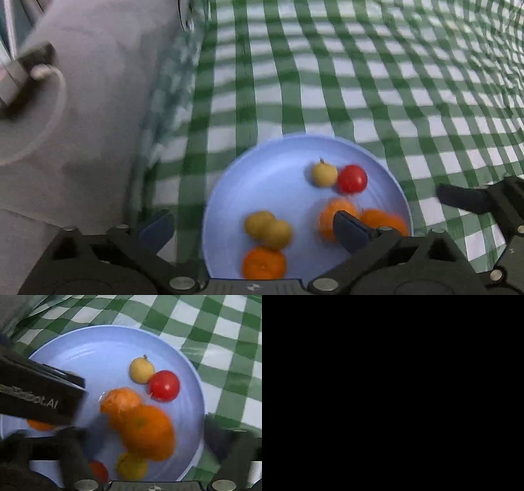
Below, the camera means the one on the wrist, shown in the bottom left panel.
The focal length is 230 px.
Jaw opening for the yellow fruit @ [141, 369]? [meters] Digits only.
=> 0.027
How far away does the tomato @ [164, 386] sit from the point where this was shot? [meters] Digits only.
=> 0.218
How far does the yellow fruit @ [141, 369] lie from the point of view of this shot? [meters] Digits only.
=> 0.233
